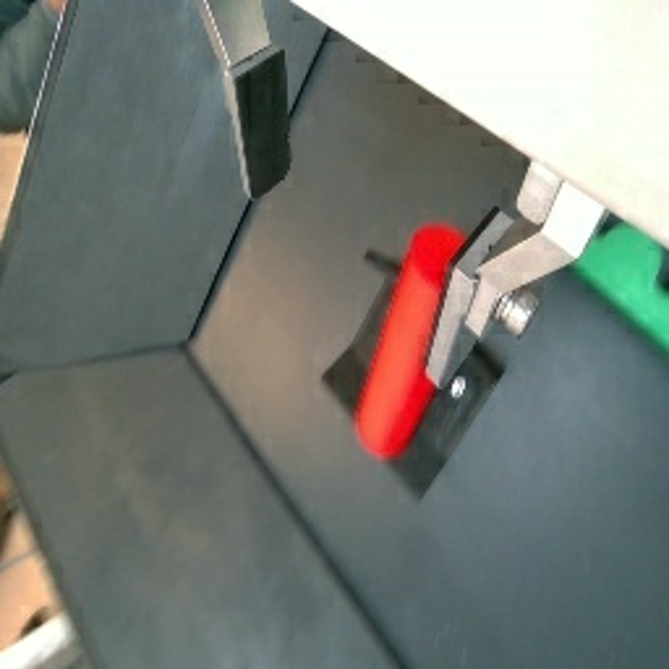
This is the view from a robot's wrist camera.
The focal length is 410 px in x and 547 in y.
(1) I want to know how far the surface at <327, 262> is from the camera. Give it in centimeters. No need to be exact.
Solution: Around 42cm.
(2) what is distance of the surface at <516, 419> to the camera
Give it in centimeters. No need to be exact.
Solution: The depth is 34cm.
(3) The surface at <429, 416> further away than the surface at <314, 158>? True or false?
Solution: false
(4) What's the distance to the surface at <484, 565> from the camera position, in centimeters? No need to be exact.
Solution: Close to 35cm.
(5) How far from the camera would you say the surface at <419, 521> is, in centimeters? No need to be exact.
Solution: Roughly 38cm.
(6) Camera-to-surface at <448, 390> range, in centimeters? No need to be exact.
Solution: I'd estimate 36cm.
